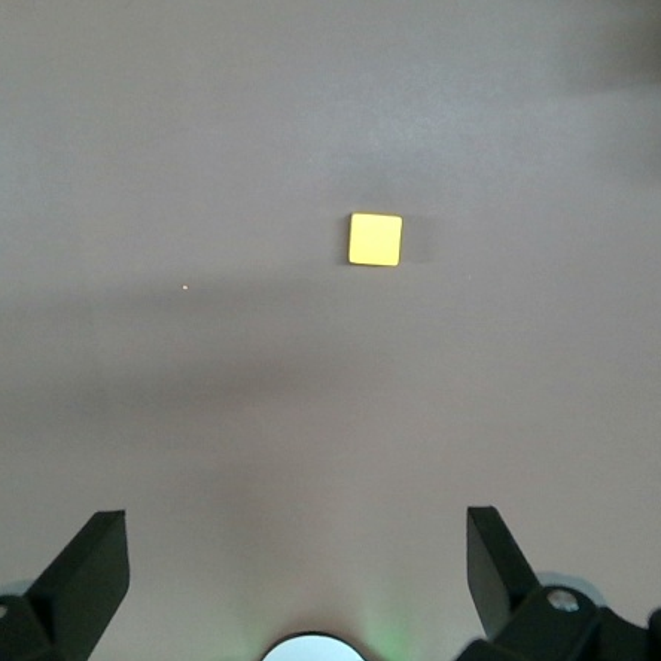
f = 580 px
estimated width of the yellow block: 50 mm.
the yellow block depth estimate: 574 mm.
